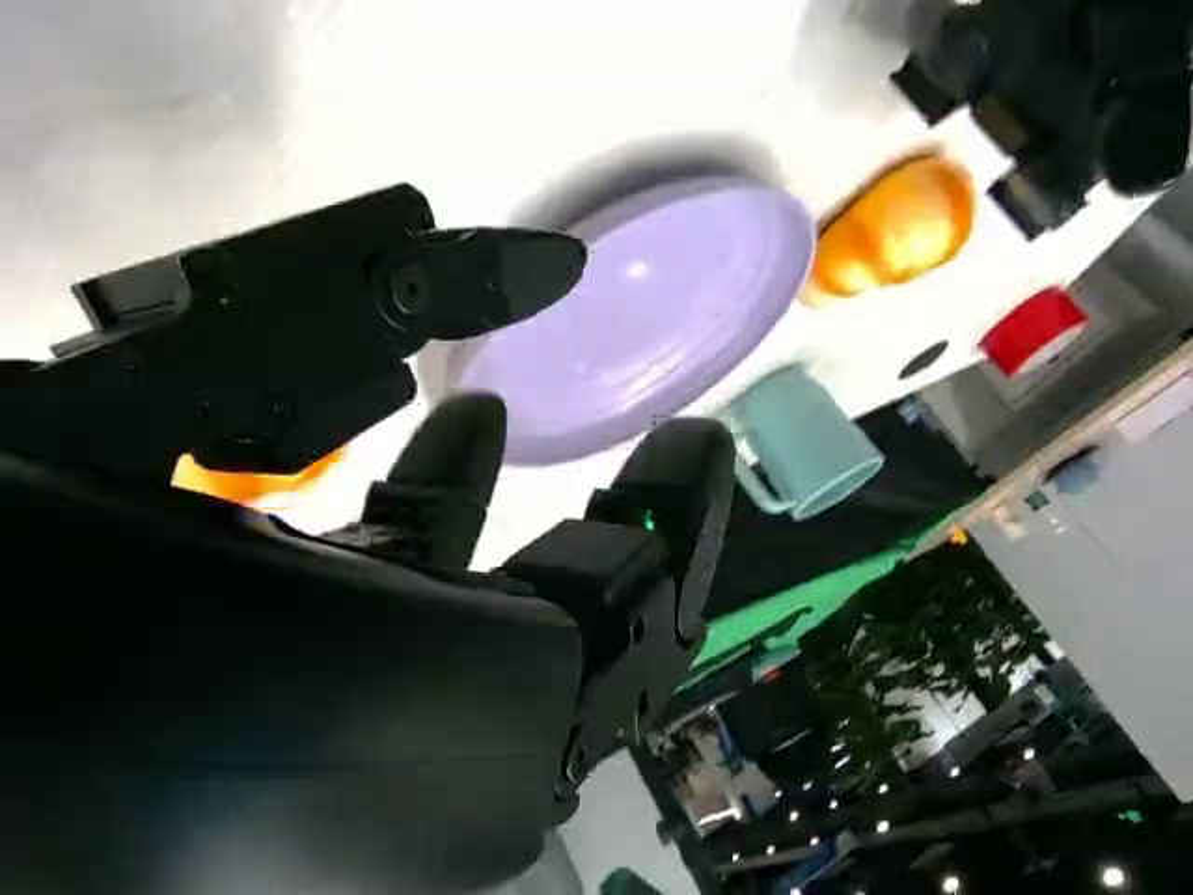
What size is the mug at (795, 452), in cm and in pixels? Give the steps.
Real size ≈ 11.4 cm
Edges: (743, 391), (838, 502)
Size in pixels = √((838 - 743)² + (502 - 391)²) = 146 px
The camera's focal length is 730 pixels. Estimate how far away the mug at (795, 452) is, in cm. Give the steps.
Depth = focal length × real size / size in pixels = 730 × 11.4 / 146 = 57.0 cm
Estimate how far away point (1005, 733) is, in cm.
424.0
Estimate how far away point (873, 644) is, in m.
3.74
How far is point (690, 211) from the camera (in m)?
0.32
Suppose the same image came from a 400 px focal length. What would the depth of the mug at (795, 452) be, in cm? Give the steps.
Depth = focal length × real size / size in pixels = 400 × 11.4 / 146 = 31.2 cm
